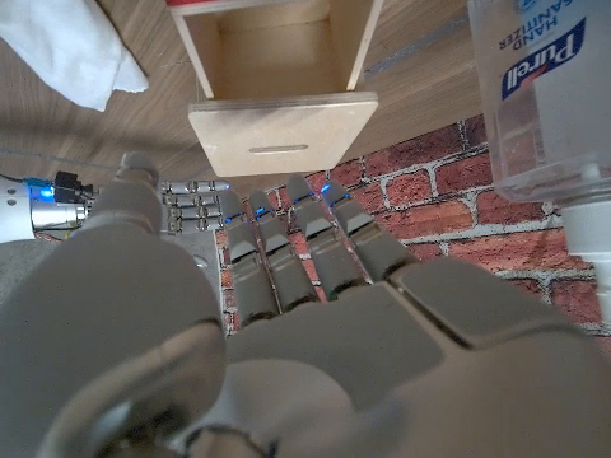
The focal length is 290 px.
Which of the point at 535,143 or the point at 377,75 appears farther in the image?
the point at 377,75

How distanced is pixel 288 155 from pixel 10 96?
13.93 inches

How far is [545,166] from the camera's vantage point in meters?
0.202

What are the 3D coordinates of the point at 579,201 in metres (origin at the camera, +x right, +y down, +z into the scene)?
(0.169, -0.015, 0.203)

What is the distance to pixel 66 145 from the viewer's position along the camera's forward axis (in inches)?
17.41

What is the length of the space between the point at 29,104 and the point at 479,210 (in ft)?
2.291

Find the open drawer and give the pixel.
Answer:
[275,57]

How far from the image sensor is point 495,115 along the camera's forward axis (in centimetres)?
22.9

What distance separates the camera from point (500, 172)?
230 mm

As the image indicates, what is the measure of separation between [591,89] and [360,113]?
130mm

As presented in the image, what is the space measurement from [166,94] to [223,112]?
205 mm

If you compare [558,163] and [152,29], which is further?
[152,29]

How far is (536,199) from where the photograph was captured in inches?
8.73

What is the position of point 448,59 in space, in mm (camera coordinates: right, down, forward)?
(171, -191, 379)

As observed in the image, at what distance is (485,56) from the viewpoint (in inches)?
9.28

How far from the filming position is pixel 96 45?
0.761ft

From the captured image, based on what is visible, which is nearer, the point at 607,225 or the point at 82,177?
the point at 607,225

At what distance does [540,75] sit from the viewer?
204mm

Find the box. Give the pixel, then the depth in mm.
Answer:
(281, 127), 248 mm
